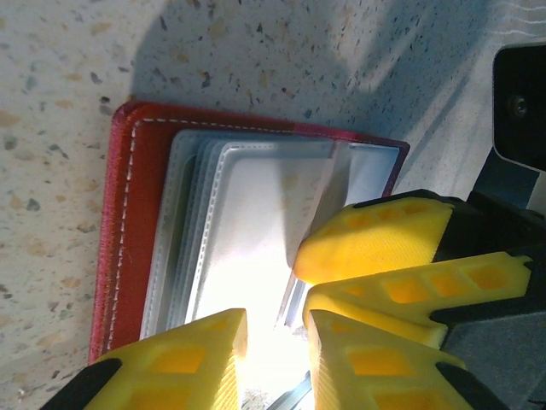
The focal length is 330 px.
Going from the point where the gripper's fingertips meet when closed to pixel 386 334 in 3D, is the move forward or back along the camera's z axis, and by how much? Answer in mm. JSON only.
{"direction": "back", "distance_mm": 20}

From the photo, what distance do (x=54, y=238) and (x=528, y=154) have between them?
0.15 meters

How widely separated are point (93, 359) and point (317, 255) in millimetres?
80

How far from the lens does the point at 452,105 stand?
25.0 cm

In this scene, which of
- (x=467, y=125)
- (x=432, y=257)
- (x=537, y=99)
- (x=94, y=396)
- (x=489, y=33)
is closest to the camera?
(x=94, y=396)

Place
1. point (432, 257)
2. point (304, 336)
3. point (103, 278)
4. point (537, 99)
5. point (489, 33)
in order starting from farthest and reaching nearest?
point (489, 33) > point (304, 336) > point (432, 257) > point (537, 99) > point (103, 278)

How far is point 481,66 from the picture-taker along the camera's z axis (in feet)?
0.88

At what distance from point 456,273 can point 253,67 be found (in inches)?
3.19

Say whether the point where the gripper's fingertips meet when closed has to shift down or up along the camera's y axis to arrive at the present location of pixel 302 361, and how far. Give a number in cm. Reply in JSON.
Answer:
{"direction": "down", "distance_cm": 7.4}

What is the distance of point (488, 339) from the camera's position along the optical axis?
0.264 feet

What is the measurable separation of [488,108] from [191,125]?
407mm

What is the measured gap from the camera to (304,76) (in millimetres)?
104

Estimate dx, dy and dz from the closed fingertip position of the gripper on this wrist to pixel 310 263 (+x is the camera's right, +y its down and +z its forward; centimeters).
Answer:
(1.3, -1.1, 3.7)

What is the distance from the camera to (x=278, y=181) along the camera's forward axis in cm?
9.7

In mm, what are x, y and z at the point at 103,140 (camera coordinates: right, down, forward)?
(-34, -13, 66)

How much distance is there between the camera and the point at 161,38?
66mm

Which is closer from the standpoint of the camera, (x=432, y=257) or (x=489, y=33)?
(x=432, y=257)

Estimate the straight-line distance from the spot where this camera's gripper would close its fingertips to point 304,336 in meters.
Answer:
0.12

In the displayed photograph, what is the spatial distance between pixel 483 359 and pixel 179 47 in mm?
104

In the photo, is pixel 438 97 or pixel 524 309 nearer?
pixel 524 309

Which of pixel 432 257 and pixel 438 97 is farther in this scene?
pixel 438 97

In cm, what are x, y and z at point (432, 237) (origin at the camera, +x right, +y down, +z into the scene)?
(6.5, 1.3, 13.3)

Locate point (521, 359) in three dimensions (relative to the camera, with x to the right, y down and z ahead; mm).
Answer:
(64, 39, 84)

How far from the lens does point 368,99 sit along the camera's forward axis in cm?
14.3

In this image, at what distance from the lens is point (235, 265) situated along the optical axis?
98 millimetres

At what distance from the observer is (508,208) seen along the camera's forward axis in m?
0.13

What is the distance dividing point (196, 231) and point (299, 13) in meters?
0.07
